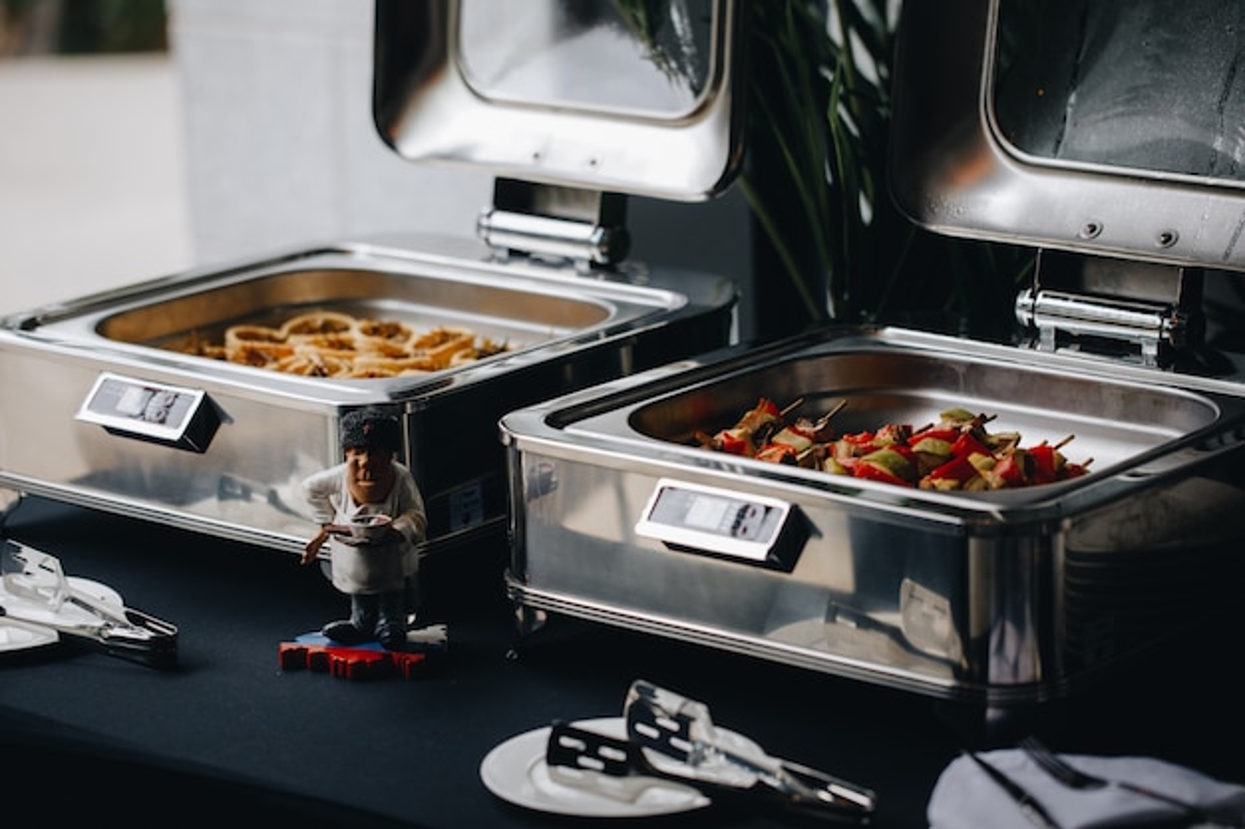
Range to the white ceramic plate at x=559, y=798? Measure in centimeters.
186
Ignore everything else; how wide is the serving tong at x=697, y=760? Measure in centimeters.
5
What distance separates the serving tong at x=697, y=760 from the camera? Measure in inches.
73
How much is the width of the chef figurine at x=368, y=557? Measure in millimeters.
83
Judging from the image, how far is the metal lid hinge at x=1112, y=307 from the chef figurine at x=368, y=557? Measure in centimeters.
60
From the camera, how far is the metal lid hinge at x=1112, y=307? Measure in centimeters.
224
